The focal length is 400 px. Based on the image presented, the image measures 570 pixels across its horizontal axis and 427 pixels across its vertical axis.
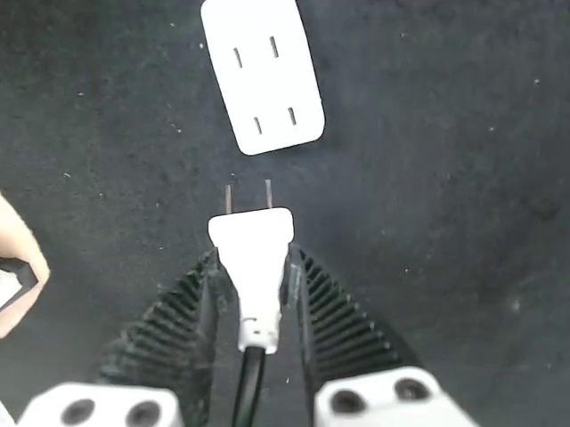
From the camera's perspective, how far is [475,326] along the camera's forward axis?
0.19 metres

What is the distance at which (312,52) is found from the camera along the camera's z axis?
141mm

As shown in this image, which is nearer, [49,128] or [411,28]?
[411,28]

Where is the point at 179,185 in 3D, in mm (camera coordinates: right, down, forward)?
(-42, -9, 171)

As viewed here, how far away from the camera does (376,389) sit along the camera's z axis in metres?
0.07

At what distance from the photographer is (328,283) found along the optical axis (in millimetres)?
112

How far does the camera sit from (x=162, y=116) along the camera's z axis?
0.16 meters

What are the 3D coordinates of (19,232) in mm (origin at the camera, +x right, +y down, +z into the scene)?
(-124, 12, 193)

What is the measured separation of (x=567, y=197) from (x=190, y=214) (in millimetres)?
153

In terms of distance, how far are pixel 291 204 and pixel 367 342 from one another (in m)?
0.09

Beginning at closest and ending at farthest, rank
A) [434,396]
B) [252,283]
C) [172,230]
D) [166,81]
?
[434,396] → [252,283] → [166,81] → [172,230]

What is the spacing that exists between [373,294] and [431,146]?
0.244 ft

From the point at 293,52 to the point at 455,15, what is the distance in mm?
54

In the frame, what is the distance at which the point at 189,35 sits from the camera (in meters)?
0.14

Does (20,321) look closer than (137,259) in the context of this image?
No

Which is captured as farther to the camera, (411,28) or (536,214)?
(536,214)

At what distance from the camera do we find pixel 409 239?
0.17 m

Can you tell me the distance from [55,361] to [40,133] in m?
0.14

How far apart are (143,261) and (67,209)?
1.61 inches

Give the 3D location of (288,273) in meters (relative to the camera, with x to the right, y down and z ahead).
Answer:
(0.002, 0.020, 0.121)

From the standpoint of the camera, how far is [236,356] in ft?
0.72

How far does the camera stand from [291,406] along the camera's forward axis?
232mm

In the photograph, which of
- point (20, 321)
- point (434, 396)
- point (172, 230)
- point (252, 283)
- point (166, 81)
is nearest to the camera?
point (434, 396)
